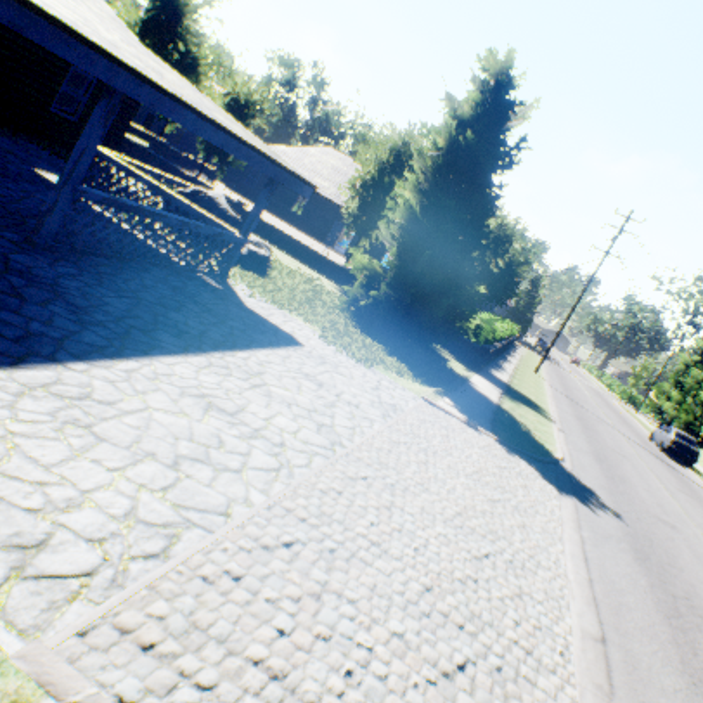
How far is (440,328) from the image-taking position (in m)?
16.9

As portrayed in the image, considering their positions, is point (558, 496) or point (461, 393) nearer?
point (558, 496)

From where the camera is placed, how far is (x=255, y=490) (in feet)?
17.9

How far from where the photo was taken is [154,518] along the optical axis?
443 centimetres

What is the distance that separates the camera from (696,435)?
44.3 metres

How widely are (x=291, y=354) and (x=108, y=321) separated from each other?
3.58 metres

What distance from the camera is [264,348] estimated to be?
9.80m

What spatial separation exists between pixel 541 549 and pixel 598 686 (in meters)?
2.40

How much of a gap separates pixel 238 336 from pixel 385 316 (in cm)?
847

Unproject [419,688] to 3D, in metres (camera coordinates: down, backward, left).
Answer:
(2.31, -4.03, -0.50)

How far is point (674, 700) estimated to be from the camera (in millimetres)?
5702

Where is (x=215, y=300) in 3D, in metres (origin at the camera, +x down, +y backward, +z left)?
(-1.05, -11.12, 2.58)

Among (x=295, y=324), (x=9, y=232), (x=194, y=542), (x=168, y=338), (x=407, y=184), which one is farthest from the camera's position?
(x=407, y=184)

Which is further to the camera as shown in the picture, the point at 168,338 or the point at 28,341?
the point at 168,338

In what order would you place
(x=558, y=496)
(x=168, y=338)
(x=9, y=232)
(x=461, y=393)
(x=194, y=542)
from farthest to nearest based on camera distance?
(x=461, y=393)
(x=558, y=496)
(x=9, y=232)
(x=168, y=338)
(x=194, y=542)

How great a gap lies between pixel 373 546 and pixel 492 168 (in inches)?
615

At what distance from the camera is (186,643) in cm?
352

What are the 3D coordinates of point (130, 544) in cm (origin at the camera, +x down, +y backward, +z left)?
(128, -407, 146)

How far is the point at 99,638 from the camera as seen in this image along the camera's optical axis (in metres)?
3.31

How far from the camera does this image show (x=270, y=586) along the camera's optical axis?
170 inches

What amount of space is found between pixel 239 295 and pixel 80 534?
905 cm

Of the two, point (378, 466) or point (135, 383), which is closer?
point (135, 383)

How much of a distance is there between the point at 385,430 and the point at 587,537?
3.87 m
